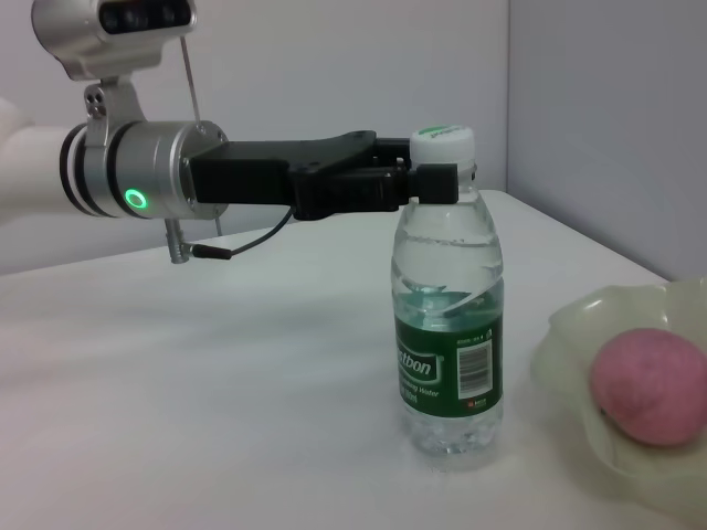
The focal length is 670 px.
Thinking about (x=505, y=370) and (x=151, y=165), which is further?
(x=505, y=370)

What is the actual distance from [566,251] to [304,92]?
329mm

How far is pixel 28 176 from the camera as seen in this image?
391mm

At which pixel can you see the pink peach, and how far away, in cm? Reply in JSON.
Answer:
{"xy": [646, 387], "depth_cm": 35.7}

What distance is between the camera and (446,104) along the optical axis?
791 millimetres

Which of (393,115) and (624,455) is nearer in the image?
(624,455)

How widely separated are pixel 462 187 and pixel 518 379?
16.7 cm

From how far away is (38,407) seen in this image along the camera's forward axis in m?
0.452

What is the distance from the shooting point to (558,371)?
373 millimetres

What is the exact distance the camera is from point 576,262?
601 millimetres

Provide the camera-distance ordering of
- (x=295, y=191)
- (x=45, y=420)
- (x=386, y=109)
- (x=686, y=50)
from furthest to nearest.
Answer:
(x=386, y=109)
(x=686, y=50)
(x=45, y=420)
(x=295, y=191)

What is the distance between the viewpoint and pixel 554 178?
2.406 feet

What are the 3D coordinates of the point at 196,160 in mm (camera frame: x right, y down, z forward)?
(-88, -57, 359)

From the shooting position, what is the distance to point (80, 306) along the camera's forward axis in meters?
0.588

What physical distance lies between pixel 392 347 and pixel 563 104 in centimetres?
35.1

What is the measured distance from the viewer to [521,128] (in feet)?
2.569

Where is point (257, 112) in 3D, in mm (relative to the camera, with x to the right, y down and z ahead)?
(-112, -169, 732)

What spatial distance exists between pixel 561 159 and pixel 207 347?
0.424 metres
